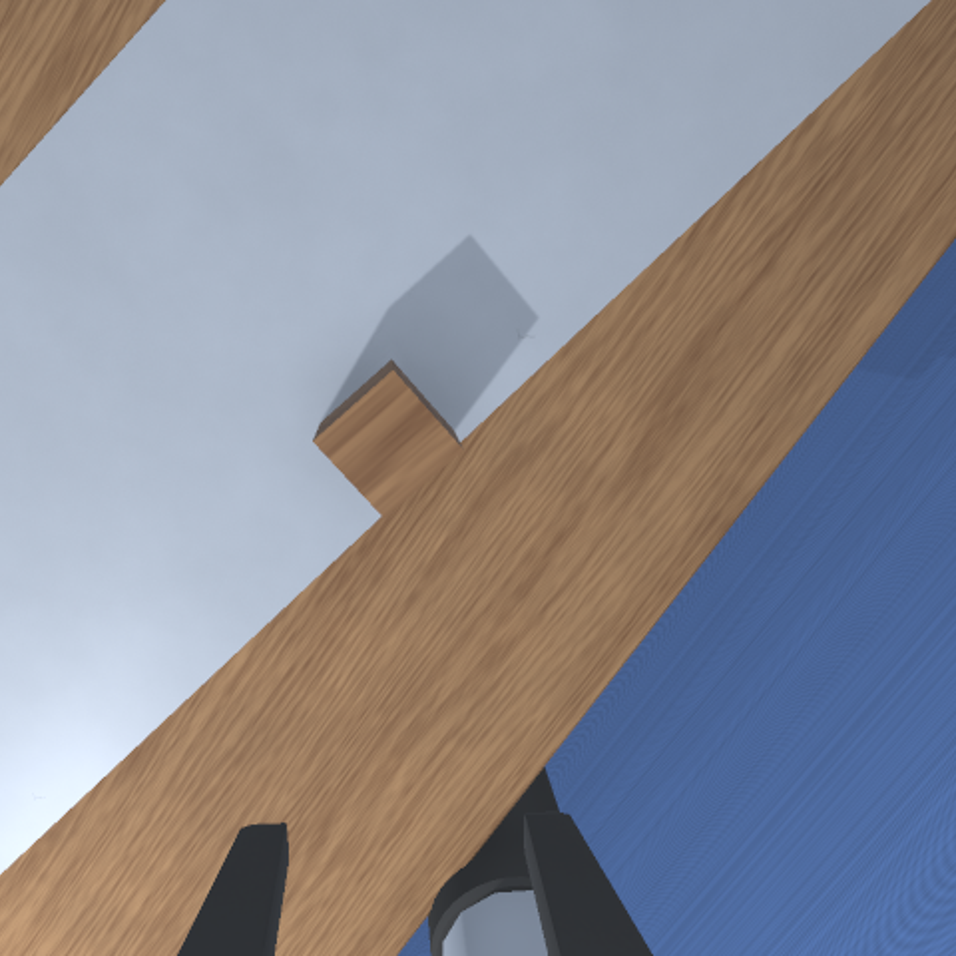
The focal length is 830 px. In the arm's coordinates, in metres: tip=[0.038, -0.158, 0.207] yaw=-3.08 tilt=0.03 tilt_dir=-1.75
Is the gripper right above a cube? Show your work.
Cube: pixel (387, 439)
Going straight down, the gripper lands at: (389, 472)
Gap right in the picture ~ 0.000 m
Gap up in the picture ~ 0.014 m
Picture right, in the arm's axes = (cos(yaw), sin(yaw)) = (cos(-3.08), sin(-3.08)) = (-0.998, -0.062)
Picture up, in the arm's axes = (-sin(yaw), cos(yaw)) = (0.062, -0.998)
Move = gap right * picture right + gap up * picture up = 0.000 * (-0.998, -0.062) + 0.014 * (0.062, -0.998) = (0.001, -0.014) m
Goal = tip + move = (0.038, -0.158) + (0.001, -0.014) = (0.039, -0.172) m
Distance to move = sqrt(0.001**2 + (-0.014)**2) = 0.014 m
Lined up (within 0.02 m)? 0.014 < 0.02, so yes
